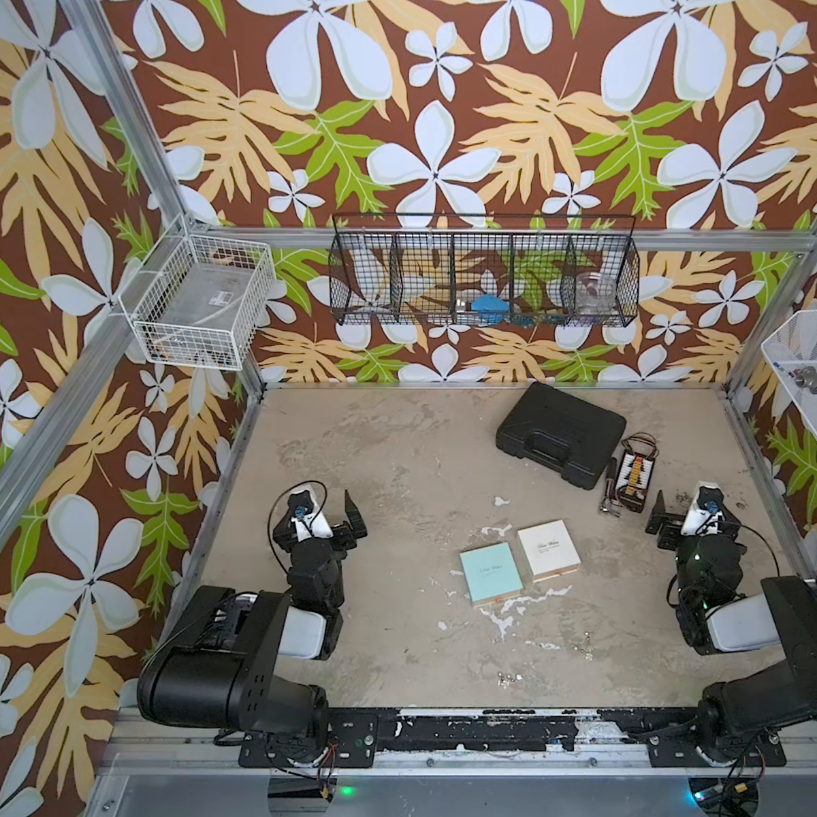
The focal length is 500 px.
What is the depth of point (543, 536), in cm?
94.4
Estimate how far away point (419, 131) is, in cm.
82.0
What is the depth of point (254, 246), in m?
0.928
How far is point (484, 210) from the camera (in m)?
0.923
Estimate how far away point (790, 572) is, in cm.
94.6
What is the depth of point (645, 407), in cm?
119.5
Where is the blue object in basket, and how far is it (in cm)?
(490, 308), 95.6 cm
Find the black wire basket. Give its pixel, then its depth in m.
(432, 271), 0.994 m
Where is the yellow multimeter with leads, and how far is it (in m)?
(641, 448), 1.111 m
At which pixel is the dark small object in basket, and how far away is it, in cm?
(807, 376), 87.5 cm
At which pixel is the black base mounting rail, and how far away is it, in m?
(314, 736), 0.670 m
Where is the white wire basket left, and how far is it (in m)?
(197, 303), 0.863 m
